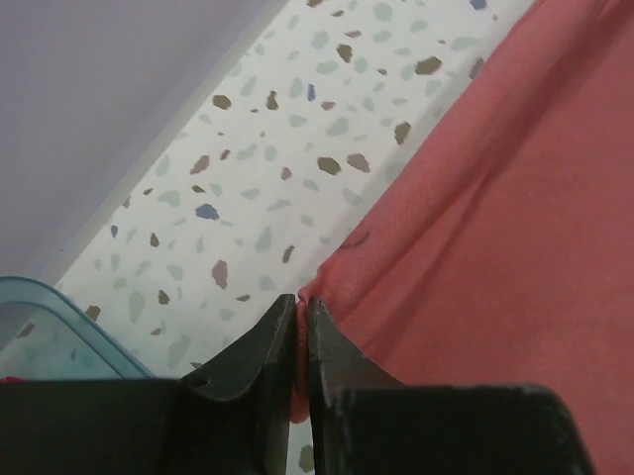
### Which way is the pink cloth seen at 487,271 from the fingertips, left or right, and how far? [inches]
right by 4.4

### The pink cloth seen at 487,271 — how far ahead of the fingertips along the approach axis? [inches] Just the number.
2.6

